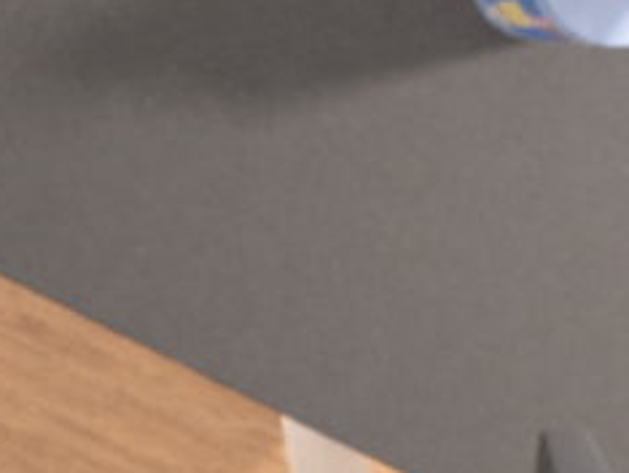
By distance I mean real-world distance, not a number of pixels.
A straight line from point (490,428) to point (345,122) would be 0.177 metres long.
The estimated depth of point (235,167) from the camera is 0.463 metres.
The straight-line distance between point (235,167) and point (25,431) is 1.017 metres.
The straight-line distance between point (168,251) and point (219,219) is 0.029 metres.
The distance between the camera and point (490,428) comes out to 0.505 metres.
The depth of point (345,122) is 0.463 metres.
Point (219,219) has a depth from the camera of 0.468 metres.
